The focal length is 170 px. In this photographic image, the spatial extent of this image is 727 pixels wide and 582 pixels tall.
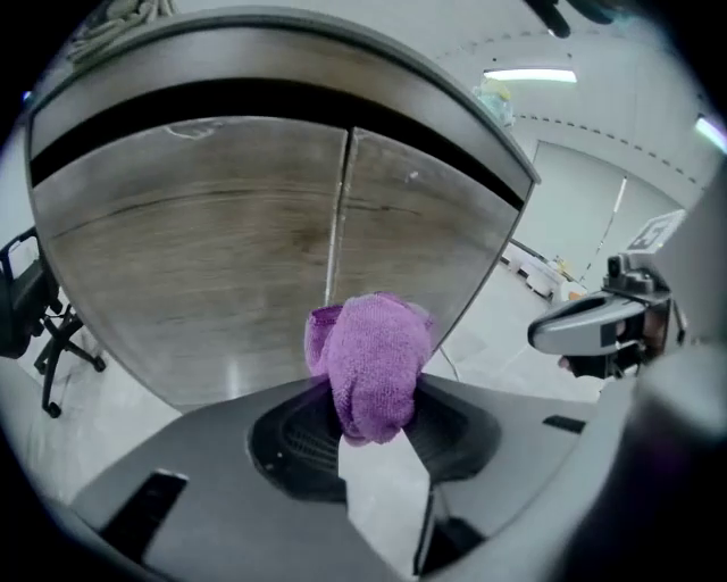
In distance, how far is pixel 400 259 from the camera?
0.229 meters

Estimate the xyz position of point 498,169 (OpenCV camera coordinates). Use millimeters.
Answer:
(196, -180, 187)

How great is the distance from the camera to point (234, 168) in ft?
0.322

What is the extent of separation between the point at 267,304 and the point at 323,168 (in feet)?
0.515

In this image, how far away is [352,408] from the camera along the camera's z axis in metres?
0.069

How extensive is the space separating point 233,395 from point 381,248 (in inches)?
15.60

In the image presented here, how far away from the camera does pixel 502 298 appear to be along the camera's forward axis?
152.0 cm

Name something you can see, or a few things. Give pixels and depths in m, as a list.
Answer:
- cabinet doors [215, 244]: 0.125 m

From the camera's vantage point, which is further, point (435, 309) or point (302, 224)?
point (435, 309)

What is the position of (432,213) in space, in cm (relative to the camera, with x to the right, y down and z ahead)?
(8.4, -9.9, 20.1)

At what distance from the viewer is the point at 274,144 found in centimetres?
10.0

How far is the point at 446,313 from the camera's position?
39.6cm

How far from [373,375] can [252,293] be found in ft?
0.552

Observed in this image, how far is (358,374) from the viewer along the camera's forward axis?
0.229 ft

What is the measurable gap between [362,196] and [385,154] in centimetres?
4.7

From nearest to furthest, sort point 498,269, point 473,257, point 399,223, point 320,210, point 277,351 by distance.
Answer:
point 320,210
point 399,223
point 277,351
point 473,257
point 498,269

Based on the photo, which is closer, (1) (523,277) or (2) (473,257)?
(2) (473,257)

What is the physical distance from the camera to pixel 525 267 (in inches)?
95.24
